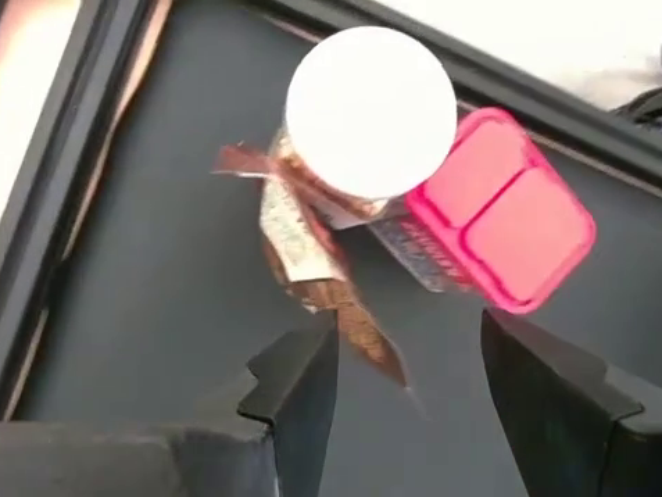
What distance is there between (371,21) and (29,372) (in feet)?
0.737

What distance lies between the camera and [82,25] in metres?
0.193

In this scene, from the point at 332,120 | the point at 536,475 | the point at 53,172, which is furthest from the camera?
the point at 53,172

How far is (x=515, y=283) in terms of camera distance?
0.501ft

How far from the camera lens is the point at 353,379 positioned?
0.229 m

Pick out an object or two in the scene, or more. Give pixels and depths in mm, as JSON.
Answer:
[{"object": "jar", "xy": [371, 113], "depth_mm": 130}]

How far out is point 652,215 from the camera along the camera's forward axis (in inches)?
9.92

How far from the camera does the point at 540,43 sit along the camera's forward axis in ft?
0.790

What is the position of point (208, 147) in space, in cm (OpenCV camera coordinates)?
(-5.7, -4.8, 21.8)

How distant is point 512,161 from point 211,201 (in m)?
0.137

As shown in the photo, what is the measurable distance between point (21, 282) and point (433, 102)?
0.583 feet

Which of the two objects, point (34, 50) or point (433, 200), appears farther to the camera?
point (34, 50)

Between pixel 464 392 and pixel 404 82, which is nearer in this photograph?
pixel 404 82

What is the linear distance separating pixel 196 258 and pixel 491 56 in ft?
0.578

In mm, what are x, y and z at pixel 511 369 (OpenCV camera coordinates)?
(35, 23, 84)

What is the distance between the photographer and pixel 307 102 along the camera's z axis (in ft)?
0.408

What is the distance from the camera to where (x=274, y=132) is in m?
0.221

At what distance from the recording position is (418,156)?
12.8cm
